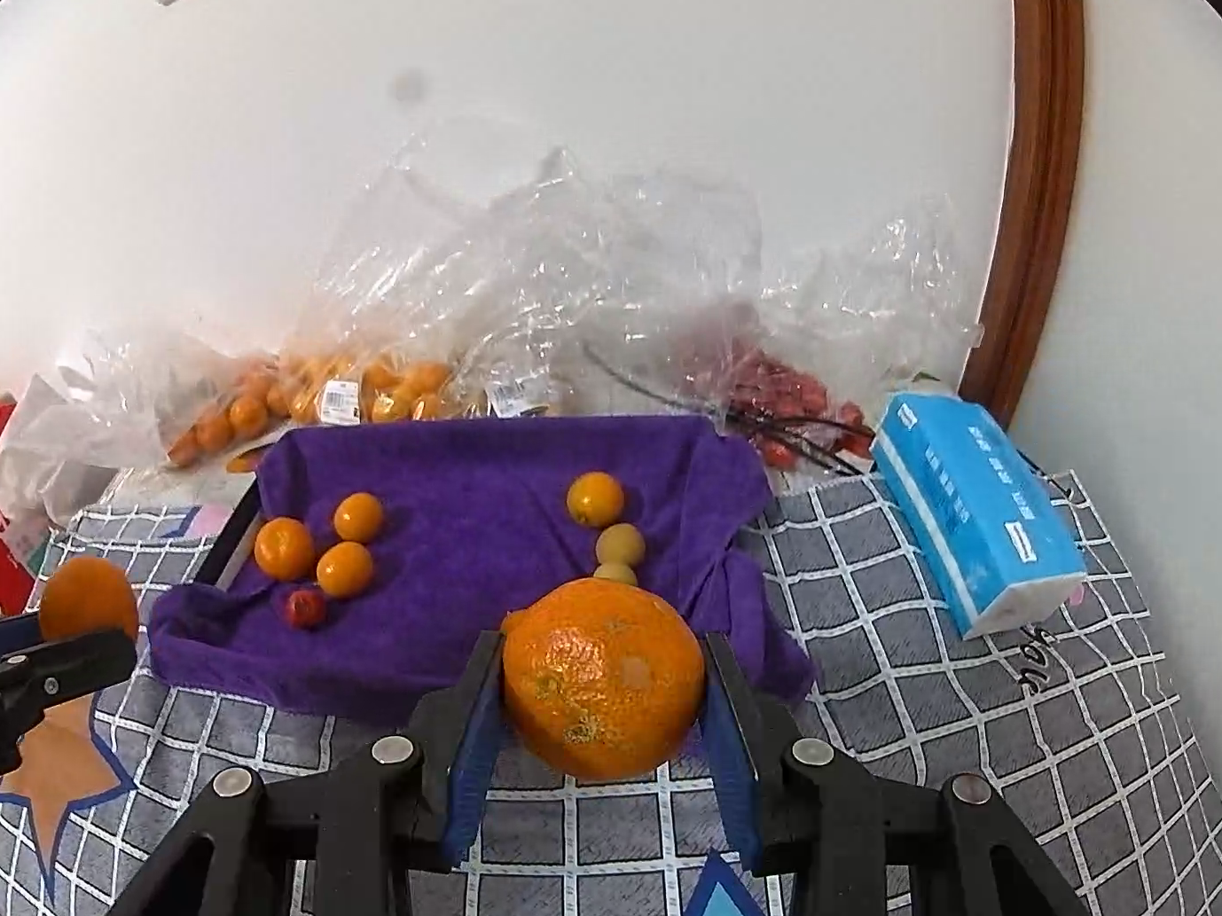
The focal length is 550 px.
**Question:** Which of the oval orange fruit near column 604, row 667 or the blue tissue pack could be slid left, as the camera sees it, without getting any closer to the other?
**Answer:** the oval orange fruit

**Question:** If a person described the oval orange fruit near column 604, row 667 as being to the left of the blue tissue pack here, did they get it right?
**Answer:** yes

